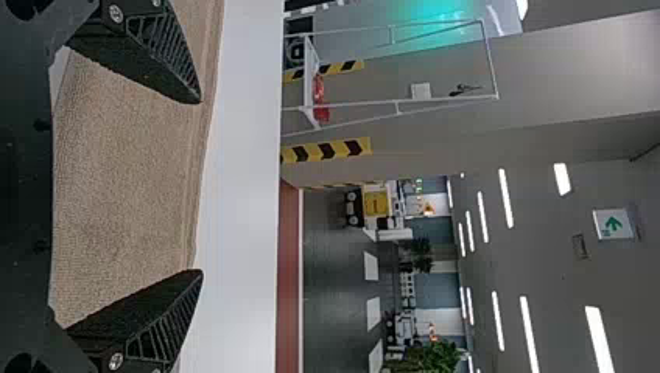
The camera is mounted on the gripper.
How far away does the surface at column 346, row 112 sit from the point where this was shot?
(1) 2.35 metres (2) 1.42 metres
(1) 2.35 metres

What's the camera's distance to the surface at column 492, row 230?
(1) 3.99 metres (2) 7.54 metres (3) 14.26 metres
(2) 7.54 metres

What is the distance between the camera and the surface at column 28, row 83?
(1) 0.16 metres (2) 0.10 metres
(2) 0.10 metres

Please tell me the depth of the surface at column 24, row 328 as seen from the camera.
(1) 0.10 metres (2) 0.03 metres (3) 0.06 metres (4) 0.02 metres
(1) 0.10 metres

